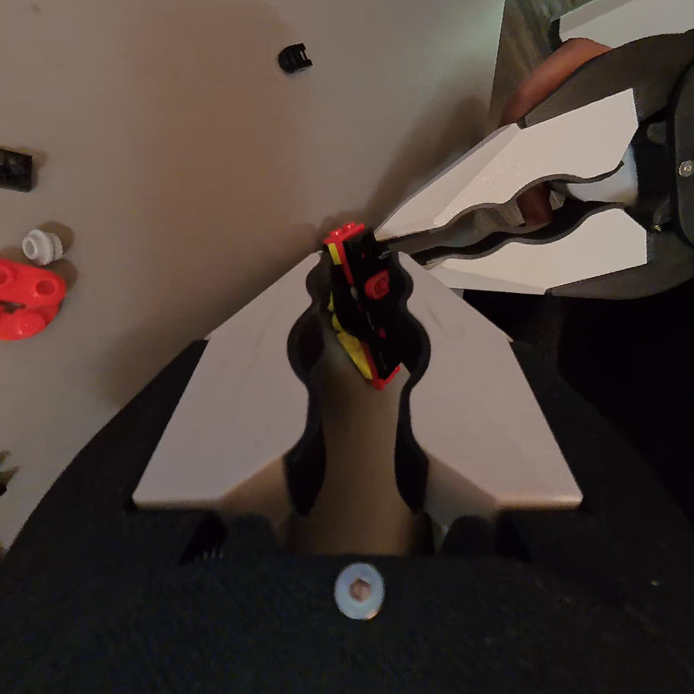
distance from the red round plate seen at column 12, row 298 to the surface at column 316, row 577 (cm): 8.5
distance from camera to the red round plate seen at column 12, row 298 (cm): 9.3
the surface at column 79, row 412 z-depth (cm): 10.7
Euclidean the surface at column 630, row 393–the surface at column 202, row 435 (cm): 22.3
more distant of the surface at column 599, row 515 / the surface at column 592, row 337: surface at column 592, row 337
